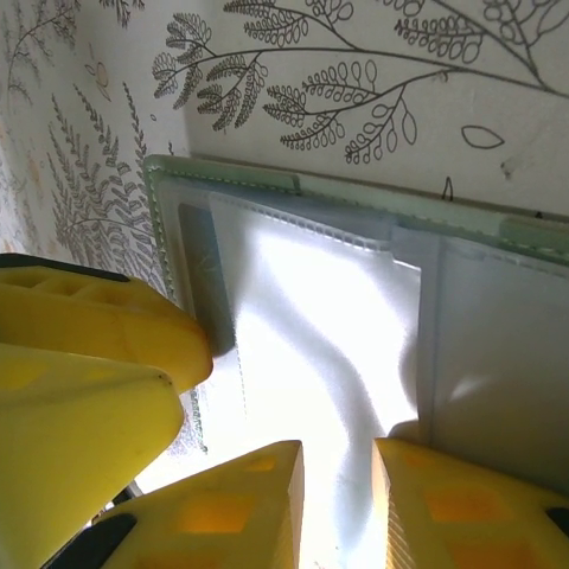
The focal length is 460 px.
Depth to the bright white sleeve leaf at (319, 332), please.
Answer:
4.0 in
What is the up/down distance the TCP must travel in the tool frame to align with the bright white sleeve leaf at (319, 332)?
Answer:
0.8 in up
